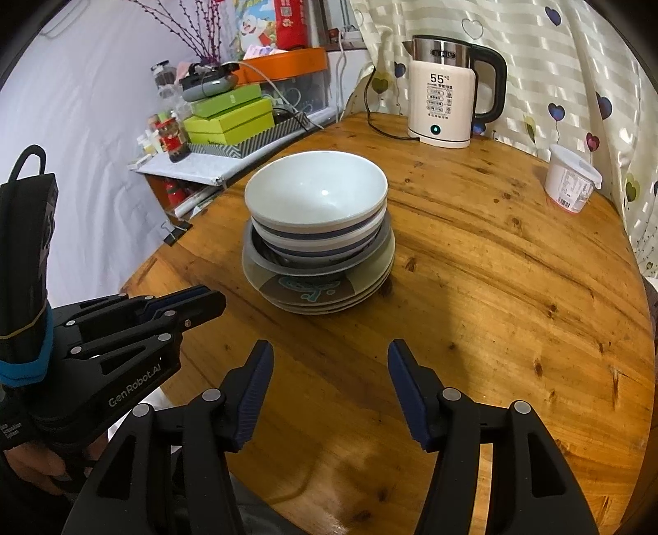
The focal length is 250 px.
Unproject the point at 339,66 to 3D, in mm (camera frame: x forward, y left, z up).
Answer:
(569, -31, 649)

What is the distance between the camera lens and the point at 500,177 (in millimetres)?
348

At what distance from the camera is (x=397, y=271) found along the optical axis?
0.823ft

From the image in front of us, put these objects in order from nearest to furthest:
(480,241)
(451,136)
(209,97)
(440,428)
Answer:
(440,428) < (480,241) < (451,136) < (209,97)

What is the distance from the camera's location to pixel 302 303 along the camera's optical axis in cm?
20.0

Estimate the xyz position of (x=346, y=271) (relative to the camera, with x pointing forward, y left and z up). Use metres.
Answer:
(0.216, -0.015, 0.007)

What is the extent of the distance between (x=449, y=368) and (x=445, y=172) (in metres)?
0.321

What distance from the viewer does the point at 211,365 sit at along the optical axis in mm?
212

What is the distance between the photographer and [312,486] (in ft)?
0.460

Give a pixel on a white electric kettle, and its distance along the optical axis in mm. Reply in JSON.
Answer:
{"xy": [448, 94], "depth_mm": 336}

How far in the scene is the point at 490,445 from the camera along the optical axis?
0.136 metres

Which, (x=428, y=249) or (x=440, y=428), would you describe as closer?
(x=440, y=428)

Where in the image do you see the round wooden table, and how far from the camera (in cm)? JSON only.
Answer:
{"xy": [494, 288], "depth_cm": 22.2}

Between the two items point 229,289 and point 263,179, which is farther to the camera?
point 229,289

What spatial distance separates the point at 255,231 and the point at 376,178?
4.51 inches

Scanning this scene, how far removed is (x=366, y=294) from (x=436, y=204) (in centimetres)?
19.0

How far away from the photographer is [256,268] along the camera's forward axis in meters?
0.231

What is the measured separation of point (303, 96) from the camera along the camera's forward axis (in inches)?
23.58

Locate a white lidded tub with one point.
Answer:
(569,181)

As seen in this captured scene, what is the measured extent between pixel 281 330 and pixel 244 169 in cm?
42.4

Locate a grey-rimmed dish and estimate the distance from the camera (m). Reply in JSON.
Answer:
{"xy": [312, 262], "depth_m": 0.183}
